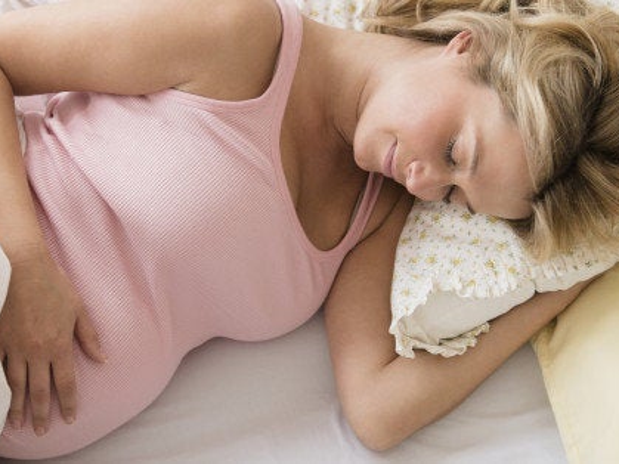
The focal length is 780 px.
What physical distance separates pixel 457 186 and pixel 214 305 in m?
0.39

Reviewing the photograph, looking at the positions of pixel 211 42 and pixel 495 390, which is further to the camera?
pixel 495 390

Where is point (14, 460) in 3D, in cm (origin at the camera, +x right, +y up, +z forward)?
(-44, -34, 113)

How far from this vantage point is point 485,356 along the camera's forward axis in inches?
46.4

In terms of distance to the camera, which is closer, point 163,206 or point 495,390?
point 163,206

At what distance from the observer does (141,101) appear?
1075mm

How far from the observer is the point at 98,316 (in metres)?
1.05

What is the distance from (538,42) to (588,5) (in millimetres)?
142

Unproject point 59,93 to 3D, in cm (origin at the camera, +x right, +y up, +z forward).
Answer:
(-38, 21, 117)

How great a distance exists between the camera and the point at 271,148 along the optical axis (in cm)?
110

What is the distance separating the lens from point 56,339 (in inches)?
39.0

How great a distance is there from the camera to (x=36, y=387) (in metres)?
1.00

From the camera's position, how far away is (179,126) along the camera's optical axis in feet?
3.46

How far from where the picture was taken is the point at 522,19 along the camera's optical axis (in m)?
1.10

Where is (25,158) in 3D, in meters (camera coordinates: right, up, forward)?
(-0.40, 0.10, 1.09)

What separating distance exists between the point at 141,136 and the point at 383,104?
0.34 m

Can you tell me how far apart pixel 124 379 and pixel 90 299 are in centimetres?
12

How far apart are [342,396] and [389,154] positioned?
0.38m

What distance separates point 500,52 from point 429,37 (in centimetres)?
15

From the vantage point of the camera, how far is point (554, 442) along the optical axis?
1.17 metres

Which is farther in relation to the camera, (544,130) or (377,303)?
(377,303)
